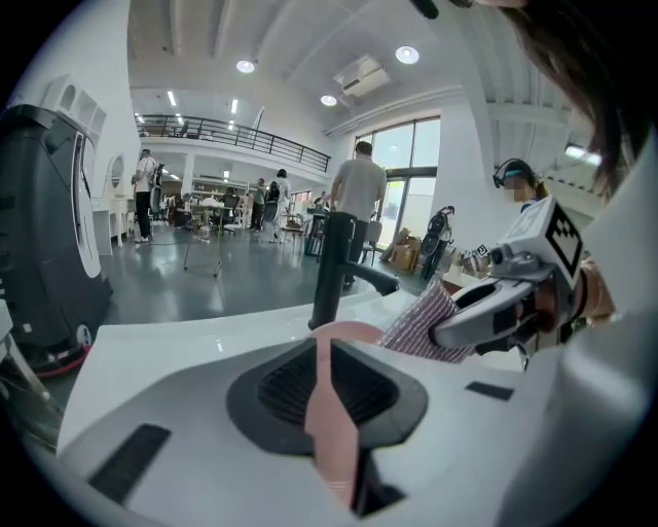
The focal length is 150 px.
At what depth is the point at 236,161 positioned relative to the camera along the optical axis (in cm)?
423.4

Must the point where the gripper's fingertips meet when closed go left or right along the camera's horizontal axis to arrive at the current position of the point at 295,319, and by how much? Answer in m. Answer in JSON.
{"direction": "left", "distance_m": 0.060}

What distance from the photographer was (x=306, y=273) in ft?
6.433

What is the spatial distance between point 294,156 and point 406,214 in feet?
14.997

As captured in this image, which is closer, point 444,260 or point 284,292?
point 284,292

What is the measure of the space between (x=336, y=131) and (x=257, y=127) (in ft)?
9.899

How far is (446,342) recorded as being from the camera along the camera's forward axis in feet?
0.330

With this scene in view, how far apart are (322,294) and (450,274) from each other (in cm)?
104.3

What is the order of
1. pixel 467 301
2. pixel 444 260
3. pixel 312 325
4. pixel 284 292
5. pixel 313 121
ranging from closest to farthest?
pixel 467 301 < pixel 312 325 < pixel 284 292 < pixel 444 260 < pixel 313 121

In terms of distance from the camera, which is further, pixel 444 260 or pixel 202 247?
pixel 444 260

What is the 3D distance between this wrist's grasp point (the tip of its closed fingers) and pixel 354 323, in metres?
0.095

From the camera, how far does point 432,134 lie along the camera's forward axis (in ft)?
10.050

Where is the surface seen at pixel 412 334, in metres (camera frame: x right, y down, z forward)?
(0.071, 0.059, 0.110)

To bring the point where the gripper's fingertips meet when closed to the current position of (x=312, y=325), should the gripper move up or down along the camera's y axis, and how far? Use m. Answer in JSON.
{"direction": "down", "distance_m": 0.050}

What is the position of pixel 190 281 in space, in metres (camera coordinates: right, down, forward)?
(-1.229, 0.178, 1.130)

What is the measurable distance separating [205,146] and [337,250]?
6.171 m

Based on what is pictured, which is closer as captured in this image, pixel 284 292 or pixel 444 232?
pixel 284 292

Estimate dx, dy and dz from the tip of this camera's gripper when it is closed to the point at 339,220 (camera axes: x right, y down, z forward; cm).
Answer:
(0.9, -10.5, 8.0)

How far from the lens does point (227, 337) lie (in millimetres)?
179

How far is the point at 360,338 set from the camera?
192mm

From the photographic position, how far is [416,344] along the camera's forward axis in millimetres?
107

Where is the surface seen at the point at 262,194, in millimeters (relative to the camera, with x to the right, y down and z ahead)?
(-2066, -2213, 4583)

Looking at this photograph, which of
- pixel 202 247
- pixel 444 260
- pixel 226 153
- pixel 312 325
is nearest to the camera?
pixel 312 325

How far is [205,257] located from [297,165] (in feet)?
16.740

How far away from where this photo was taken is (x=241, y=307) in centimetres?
101.3

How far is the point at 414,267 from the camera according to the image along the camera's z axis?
10.113 ft

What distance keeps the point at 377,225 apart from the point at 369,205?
0.693 m
